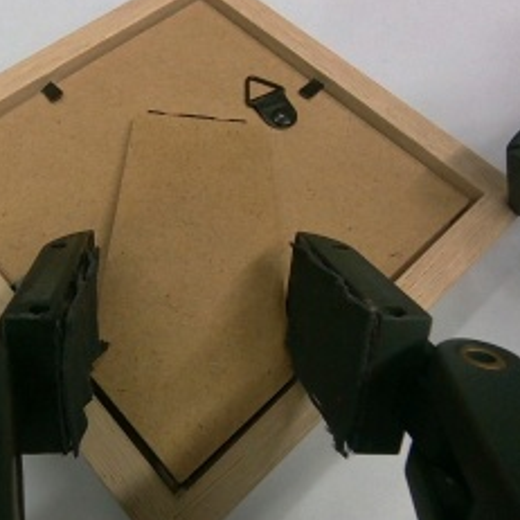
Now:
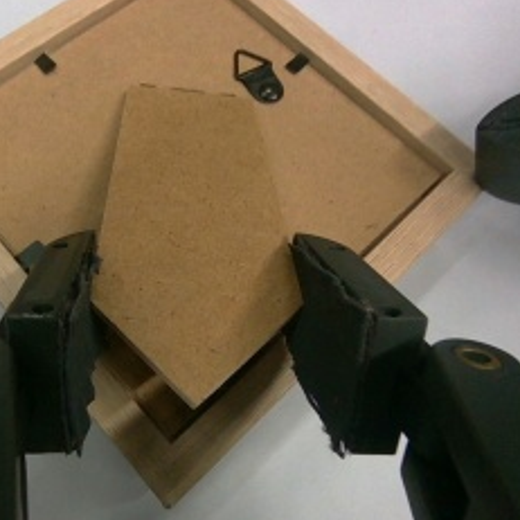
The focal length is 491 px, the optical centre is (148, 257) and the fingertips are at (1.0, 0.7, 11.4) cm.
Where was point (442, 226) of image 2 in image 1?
[474, 253]
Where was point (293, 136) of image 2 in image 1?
[308, 161]
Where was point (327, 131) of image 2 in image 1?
[344, 156]
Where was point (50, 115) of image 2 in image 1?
[55, 142]
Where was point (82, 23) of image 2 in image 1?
[90, 52]
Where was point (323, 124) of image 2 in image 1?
[339, 149]
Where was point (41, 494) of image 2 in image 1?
out of view
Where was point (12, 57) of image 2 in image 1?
[19, 85]
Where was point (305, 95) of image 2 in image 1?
[319, 120]
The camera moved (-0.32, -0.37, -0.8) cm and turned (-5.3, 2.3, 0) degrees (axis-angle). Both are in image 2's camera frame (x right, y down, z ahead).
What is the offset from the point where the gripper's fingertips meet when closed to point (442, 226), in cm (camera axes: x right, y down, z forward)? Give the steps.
Same point in image 1: (474, 253)
Lens distortion: small
Corrected for the turn = (474, 253) rotated by (5.3, -2.3, 0) degrees = (448, 208)
Parallax in y = 208 - 226 = -18 px
Pixels from centre = 208 - 257 = -49 px
Depth = (focal length * move down - pixels from centre * move ahead) / parallax = (491 * (-0.37) - (-49) * (-0.8)) / (-18) = (-181.67 - 39.2) / (-18) = -220.87 / (-18) = 12.3 cm
Right of the camera = (x - centre x) * depth / focal length = (442 - 148) * 12.3 / 491 = 7.4 cm
Down from the camera = (y - centre y) * depth / focal length = (226 - 257) * 12.3 / 491 = -0.8 cm
Offset = (right, down, depth) - fingertips = (7.4, -0.8, 12.3) - (1.0, 0.7, 11.4) = (6.4, -1.5, 0.9) cm
Is that point where the fingertips would close? no
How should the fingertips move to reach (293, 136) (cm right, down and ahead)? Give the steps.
Same point in image 1: (308, 161)
Lens distortion: small
Corrected for the turn = (308, 161) rotated by (5.3, -2.3, 0) degrees = (290, 114)
Parallax in y = 114 - 136 = -22 px
Pixels from centre = 114 - 257 = -143 px
Depth = (focal length * move down - pixels from centre * move ahead) / parallax = (491 * (-0.37) - (-143) * (-0.8)) / (-22) = (-181.67 - 114.4) / (-22) = -296.07 / (-22) = 13.5 cm
Right of the camera = (x - centre x) * depth / focal length = (293 - 148) * 13.5 / 491 = 4.0 cm
Down from the camera = (y - centre y) * depth / focal length = (136 - 257) * 13.5 / 491 = -3.3 cm
Offset = (right, down, depth) - fingertips = (4.0, -3.3, 13.5) - (1.0, 0.7, 11.4) = (3.0, -4.0, 2.1) cm
Is that point where the fingertips would close? no
